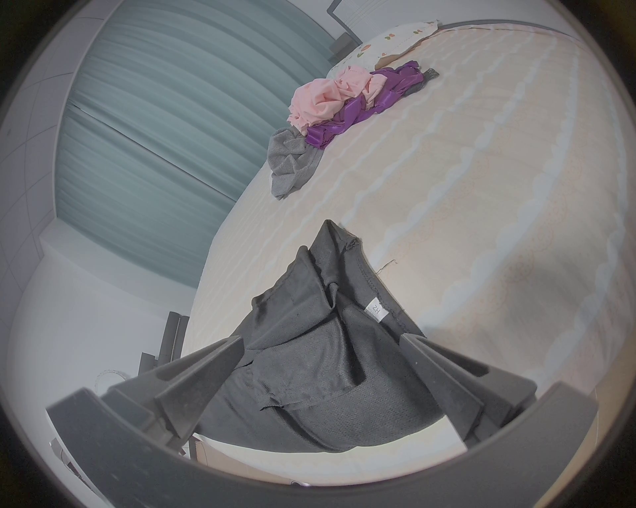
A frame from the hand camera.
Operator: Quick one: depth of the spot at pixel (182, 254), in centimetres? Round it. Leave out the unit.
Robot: 186
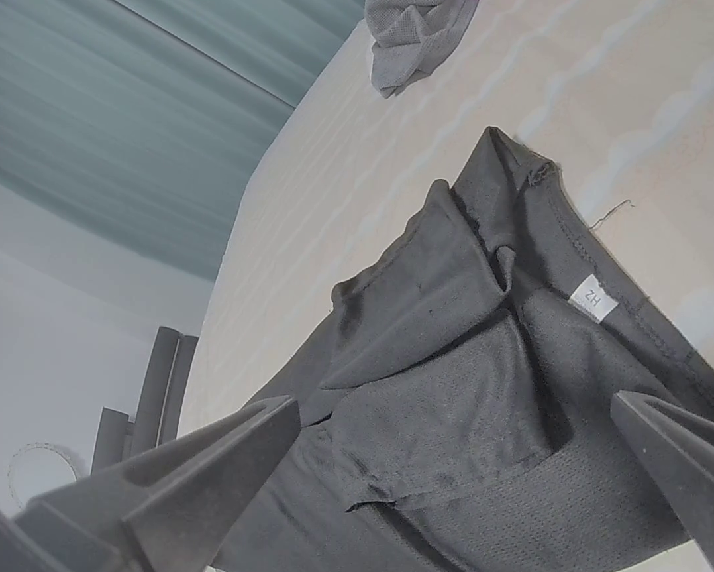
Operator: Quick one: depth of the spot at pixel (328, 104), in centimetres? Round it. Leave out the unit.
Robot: 71
